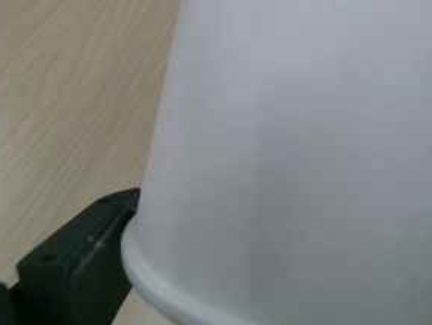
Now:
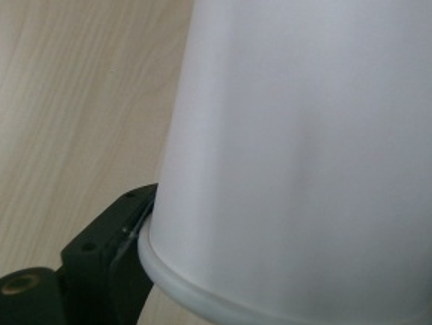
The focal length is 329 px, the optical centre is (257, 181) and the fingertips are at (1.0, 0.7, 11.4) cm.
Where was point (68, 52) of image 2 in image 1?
[65, 142]
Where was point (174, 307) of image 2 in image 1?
out of view
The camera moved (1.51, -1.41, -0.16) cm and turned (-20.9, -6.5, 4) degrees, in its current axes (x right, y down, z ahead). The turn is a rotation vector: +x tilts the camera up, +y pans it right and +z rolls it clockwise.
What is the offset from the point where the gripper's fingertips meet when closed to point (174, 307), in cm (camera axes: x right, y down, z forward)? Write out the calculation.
Same point in image 1: out of view, so can't triangulate
Estimated depth ~ 18.9 cm
Right of the camera = (x - centre x) * depth / focal length = (174 - 257) * 18.9 / 329 = -4.8 cm
Down from the camera = (y - centre y) * depth / focal length = (307 - 181) * 18.9 / 329 = 7.2 cm
From the fingertips = (right, down, depth) - fingertips = (-4.8, 7.2, 18.9) - (1.0, 0.7, 11.4) = (-5.8, 6.5, 7.5) cm
Between the fingers? no
